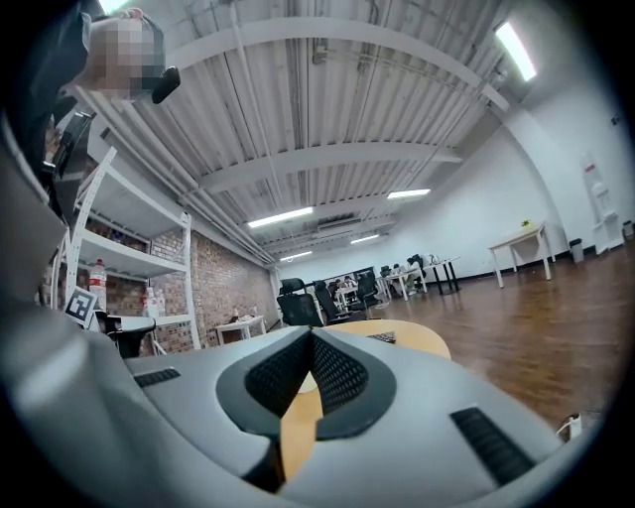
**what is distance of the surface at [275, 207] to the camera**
3.12 metres

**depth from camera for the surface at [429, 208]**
3.48 metres

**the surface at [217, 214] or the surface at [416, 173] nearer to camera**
the surface at [217, 214]

